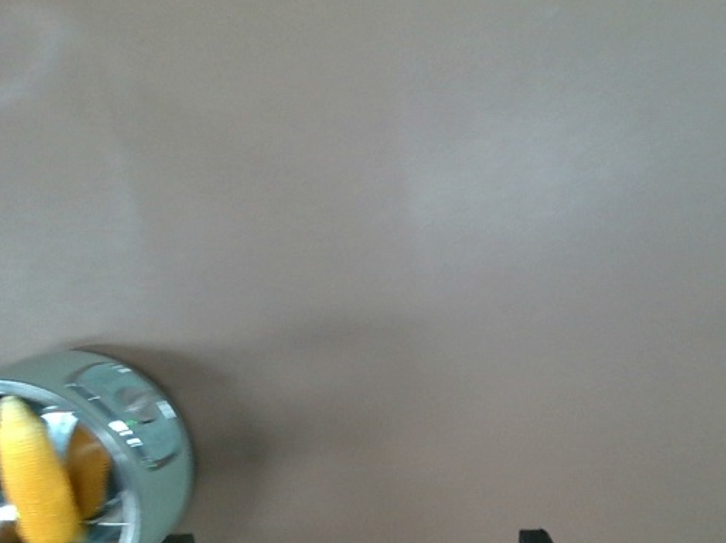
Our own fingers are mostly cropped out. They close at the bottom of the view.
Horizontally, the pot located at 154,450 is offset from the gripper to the left.
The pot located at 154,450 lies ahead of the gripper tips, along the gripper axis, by 0.348m.
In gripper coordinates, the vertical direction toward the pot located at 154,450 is down.
